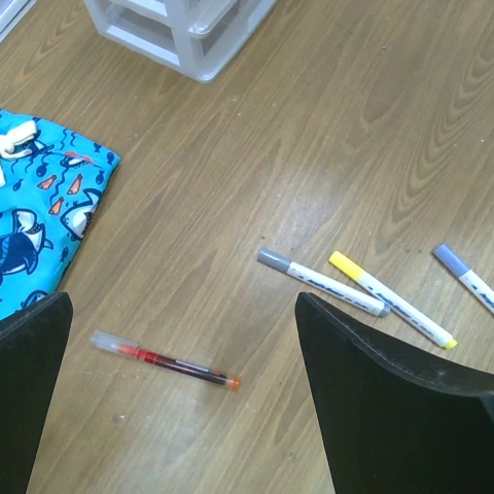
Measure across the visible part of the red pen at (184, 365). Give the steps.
Actual size: about 14.1 cm
Edges: (92, 337), (239, 383)
Size in the image = sqrt((239 - 92)^2 + (383 - 337)^2) = 154 px
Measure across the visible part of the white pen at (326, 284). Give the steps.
Actual size: about 12.2 cm
Edges: (258, 253), (387, 312)
Size in the image = sqrt((387 - 258)^2 + (312 - 253)^2) = 142 px
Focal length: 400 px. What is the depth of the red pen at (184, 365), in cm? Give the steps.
Depth = focal length * actual size / size in the image = 400 * 14.1 / 154 = 36.6 cm
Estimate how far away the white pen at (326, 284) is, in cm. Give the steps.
Depth = focal length * actual size / size in the image = 400 * 12.2 / 142 = 34.4 cm
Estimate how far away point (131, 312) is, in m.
0.383
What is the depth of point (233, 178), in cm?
40.9
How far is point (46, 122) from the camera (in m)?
0.431
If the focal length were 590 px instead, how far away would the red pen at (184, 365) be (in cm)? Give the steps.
Depth = focal length * actual size / size in the image = 590 * 14.1 / 154 = 54.0 cm
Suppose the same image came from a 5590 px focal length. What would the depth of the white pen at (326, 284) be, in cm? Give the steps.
Depth = focal length * actual size / size in the image = 5590 * 12.2 / 142 = 480.3 cm
